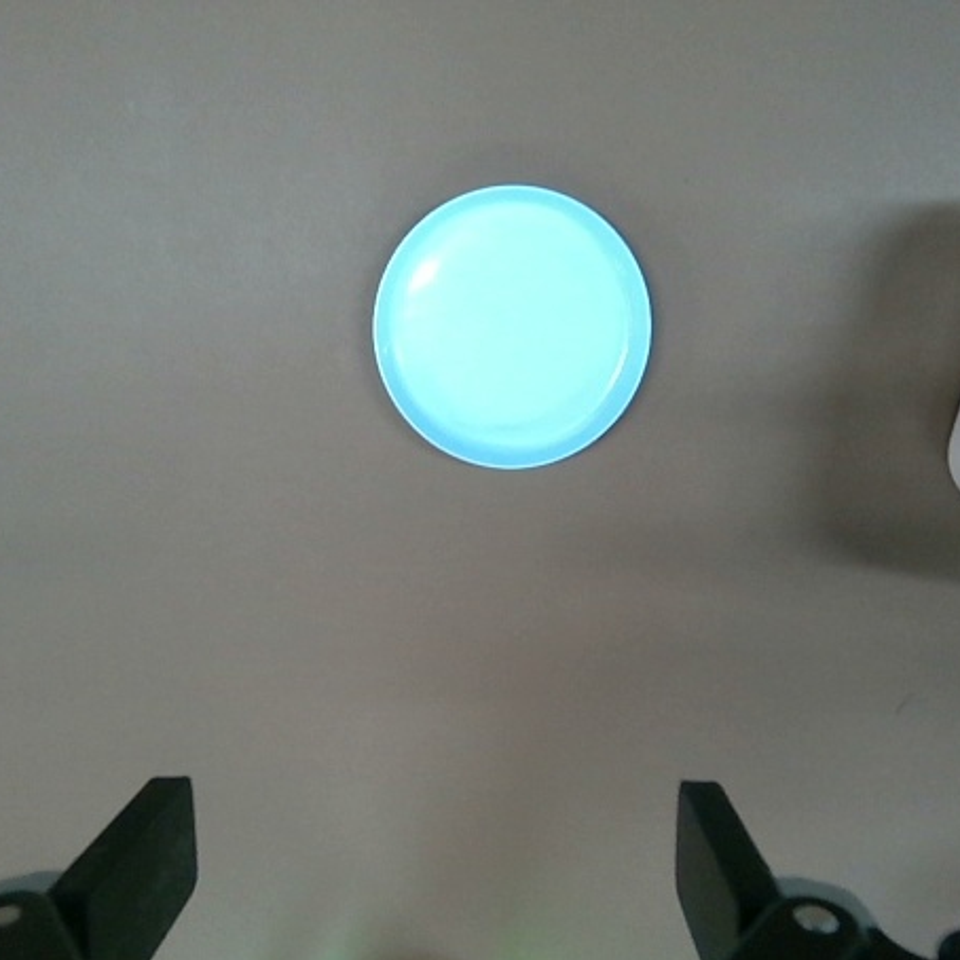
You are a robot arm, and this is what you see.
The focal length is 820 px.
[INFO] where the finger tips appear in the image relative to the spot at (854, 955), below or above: above
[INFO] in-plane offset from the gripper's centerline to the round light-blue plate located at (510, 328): right by 1 inch; up by 6 inches
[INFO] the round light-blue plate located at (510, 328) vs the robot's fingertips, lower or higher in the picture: higher
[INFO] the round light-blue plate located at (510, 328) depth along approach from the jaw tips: 16 inches
